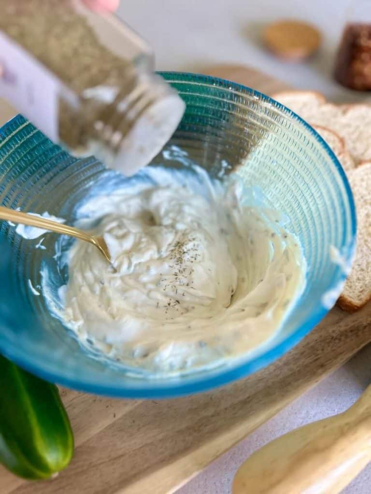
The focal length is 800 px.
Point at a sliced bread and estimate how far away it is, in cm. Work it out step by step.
Pixel: (336, 146)
Edges: (319, 125), (352, 168)
Size in pixels = √((352 - 319)² + (168 - 125)²) = 54 px
True size ≈ 3.5 cm
Distance from the camera = focal length × true size / size in pixels = 800 × 3.5 / 54 = 51.9 cm
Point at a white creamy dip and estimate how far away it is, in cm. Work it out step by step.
Pixel: (181, 273)
Edges: (45, 293), (302, 255)
Size in pixels = √((302 - 45)² + (293 - 255)²) = 260 px
True size ≈ 14.2 cm
Distance from the camera = focal length × true size / size in pixels = 800 × 14.2 / 260 = 43.7 cm
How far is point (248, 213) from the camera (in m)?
0.46
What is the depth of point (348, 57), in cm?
59.1
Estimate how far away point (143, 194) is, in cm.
47.8
